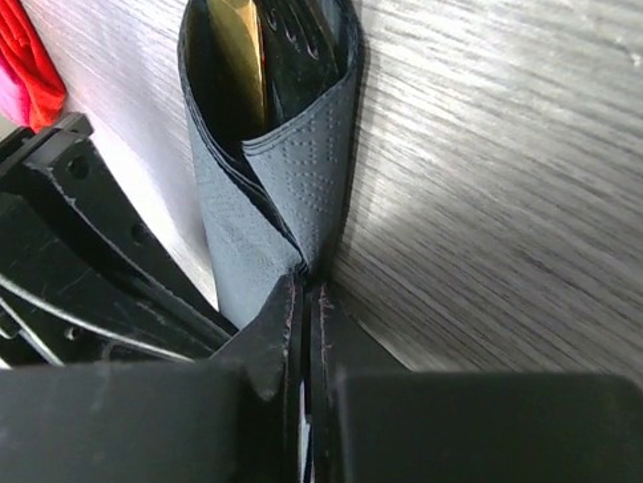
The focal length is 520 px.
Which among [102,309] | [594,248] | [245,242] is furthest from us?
[102,309]

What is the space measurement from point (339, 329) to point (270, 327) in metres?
0.013

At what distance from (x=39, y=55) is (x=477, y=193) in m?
0.307

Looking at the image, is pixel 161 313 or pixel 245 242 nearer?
pixel 245 242

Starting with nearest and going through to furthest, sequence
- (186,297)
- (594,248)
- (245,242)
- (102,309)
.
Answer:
(594,248)
(245,242)
(102,309)
(186,297)

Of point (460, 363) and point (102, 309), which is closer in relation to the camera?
point (460, 363)

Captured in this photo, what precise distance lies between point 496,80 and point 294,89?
0.045 m

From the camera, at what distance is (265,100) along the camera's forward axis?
11.4 centimetres

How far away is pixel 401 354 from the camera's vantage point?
13.6 cm

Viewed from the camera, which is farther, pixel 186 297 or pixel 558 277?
pixel 186 297

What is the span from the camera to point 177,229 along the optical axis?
265 mm

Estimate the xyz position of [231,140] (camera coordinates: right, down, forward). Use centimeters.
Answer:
(-2.2, -2.5, 12.7)

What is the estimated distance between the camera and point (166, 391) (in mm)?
34

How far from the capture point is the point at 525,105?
69mm

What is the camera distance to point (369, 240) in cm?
12.0

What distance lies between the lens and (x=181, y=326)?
189 mm

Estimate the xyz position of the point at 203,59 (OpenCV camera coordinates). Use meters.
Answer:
(-0.027, -0.042, 0.119)

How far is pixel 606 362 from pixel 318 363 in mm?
45

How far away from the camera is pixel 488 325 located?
0.331 ft

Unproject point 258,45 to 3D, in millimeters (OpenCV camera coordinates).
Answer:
(-13, -40, 105)

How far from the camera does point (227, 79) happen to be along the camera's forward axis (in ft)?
0.393

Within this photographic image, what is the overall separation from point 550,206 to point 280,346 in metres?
0.049

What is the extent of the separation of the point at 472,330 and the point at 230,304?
10.2 centimetres
